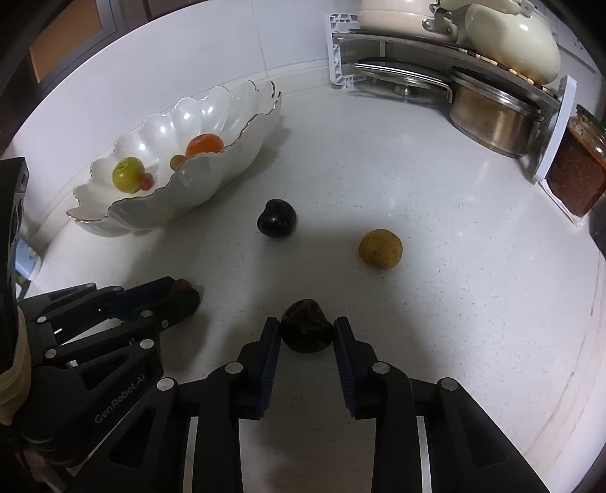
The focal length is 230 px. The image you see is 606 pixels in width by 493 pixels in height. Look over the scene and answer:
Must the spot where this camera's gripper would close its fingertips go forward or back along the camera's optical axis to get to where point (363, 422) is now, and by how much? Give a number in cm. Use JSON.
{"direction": "back", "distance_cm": 2.9}

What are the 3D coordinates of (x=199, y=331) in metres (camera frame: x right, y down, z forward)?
(-0.072, 0.047, 0.139)

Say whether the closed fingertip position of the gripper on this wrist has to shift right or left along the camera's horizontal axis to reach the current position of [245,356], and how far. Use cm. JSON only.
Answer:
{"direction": "left", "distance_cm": 2.5}

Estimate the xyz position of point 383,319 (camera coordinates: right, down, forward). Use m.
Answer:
(0.046, 0.035, 0.131)

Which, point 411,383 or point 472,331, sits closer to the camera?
point 411,383

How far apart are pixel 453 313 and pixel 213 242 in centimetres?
18.5

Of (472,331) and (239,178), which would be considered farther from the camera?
(239,178)

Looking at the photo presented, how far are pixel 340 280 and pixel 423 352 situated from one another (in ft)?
0.228

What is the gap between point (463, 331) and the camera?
0.385 feet

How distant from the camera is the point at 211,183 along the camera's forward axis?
0.548 feet

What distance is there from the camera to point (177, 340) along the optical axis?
0.137 m

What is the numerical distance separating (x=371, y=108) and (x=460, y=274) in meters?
0.296

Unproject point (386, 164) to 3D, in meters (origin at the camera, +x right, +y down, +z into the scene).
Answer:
(0.080, -0.097, 0.211)

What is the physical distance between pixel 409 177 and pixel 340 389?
0.190 metres

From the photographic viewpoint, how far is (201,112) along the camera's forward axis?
281 millimetres

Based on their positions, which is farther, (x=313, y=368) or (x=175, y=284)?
(x=175, y=284)

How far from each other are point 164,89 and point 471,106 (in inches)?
18.79

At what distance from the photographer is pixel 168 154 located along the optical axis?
280 mm

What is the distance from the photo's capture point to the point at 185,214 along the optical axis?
0.676 feet

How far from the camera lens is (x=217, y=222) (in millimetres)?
193

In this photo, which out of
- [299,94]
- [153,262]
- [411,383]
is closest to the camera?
[411,383]

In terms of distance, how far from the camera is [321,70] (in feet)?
1.189

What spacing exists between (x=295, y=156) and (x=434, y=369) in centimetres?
23.1

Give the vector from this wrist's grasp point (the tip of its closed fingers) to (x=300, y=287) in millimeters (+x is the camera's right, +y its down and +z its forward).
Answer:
(-5, -20, 20)

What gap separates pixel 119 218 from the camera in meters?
0.135

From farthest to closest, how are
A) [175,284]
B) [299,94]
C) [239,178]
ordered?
[299,94] → [239,178] → [175,284]

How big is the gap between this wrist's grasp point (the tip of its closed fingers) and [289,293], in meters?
0.027
